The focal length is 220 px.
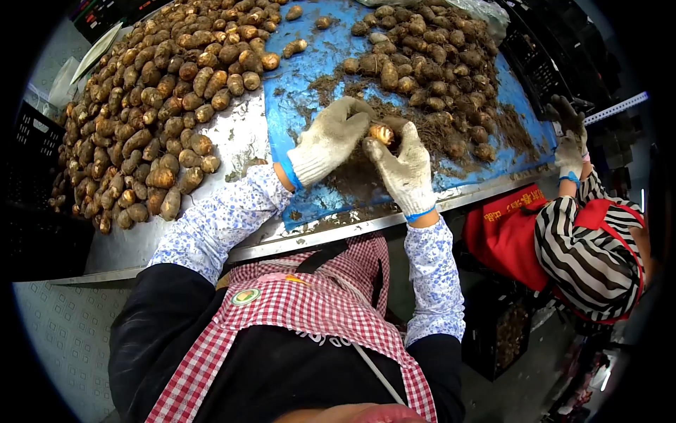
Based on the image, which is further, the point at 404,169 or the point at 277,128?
the point at 277,128

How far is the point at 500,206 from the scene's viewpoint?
2.118 feet

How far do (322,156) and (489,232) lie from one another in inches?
25.26

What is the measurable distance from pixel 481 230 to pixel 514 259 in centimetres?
20.4

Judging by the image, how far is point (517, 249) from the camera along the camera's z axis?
45.5 centimetres

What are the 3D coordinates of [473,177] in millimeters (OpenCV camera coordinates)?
(329, -77, 433)

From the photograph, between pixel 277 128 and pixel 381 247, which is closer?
pixel 277 128

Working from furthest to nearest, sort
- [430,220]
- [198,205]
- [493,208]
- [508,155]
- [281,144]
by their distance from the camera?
[493,208]
[508,155]
[281,144]
[430,220]
[198,205]

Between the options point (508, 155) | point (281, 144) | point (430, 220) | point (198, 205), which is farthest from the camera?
point (508, 155)

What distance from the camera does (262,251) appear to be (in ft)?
1.151

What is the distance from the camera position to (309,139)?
25.9 centimetres

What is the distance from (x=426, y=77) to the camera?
1.205 feet

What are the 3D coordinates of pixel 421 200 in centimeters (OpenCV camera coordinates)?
(11.7, -1.3, 27.7)

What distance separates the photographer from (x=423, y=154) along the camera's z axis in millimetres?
258

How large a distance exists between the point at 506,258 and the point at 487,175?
0.269 metres

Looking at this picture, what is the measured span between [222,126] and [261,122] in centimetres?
8.9

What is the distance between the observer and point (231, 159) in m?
0.377

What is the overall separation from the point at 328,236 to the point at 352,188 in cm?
9.6

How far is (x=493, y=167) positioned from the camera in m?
0.447

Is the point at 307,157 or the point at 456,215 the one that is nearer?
the point at 307,157

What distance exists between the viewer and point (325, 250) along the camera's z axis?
47.3cm

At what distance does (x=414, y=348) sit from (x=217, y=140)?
0.510 m

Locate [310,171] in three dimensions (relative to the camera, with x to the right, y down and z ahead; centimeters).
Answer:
(-2.9, -4.6, 26.2)
